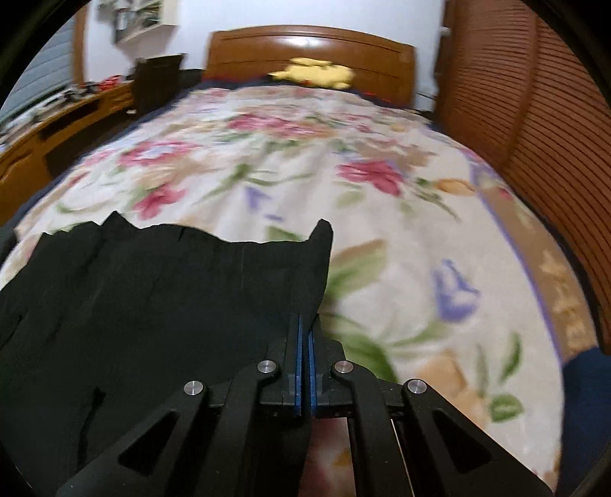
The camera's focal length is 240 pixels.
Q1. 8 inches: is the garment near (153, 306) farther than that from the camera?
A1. nope

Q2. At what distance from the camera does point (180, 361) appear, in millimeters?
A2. 131 millimeters

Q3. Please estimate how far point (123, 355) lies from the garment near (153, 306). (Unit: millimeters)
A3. 47 millimeters

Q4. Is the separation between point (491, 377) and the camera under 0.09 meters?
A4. nope

